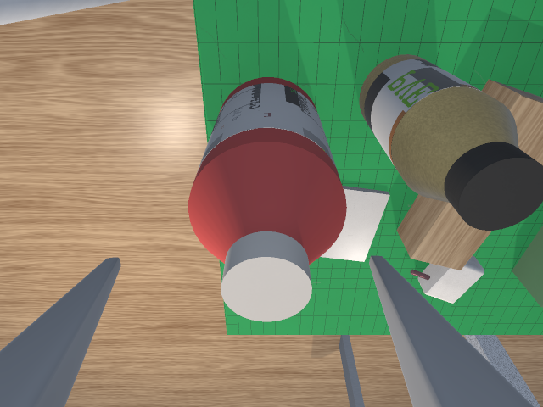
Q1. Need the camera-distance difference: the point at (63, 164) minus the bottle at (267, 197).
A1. The gap is 46.4 inches.

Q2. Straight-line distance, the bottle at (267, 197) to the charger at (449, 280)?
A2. They're about 8.8 inches apart.

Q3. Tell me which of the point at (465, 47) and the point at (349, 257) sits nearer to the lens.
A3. the point at (465, 47)

